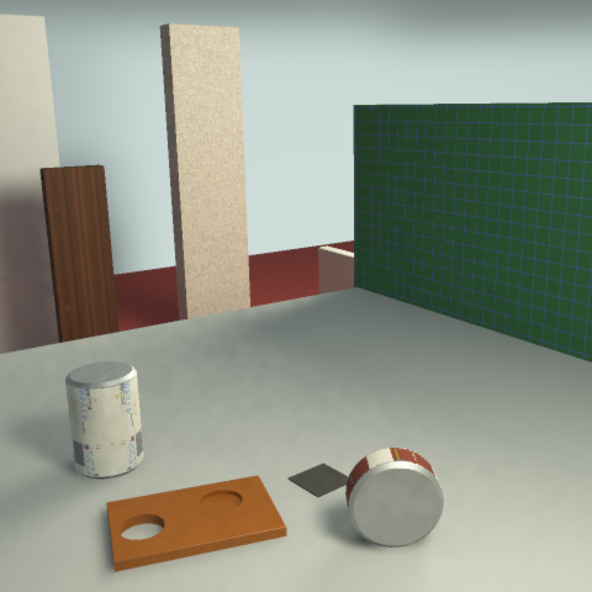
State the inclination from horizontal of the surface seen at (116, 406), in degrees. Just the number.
90
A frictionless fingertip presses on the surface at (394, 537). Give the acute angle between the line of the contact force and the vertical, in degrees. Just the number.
90
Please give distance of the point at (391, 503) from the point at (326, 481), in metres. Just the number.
0.139
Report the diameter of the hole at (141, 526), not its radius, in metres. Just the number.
0.042
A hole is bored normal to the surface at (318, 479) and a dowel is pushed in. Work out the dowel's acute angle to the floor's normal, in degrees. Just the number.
0
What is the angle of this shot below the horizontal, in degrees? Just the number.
15
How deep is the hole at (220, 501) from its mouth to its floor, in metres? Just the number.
0.004
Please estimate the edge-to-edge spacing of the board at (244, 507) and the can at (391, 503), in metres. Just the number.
0.060
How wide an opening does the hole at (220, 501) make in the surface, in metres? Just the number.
0.042
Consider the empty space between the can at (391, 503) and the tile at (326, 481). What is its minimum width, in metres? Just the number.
0.071
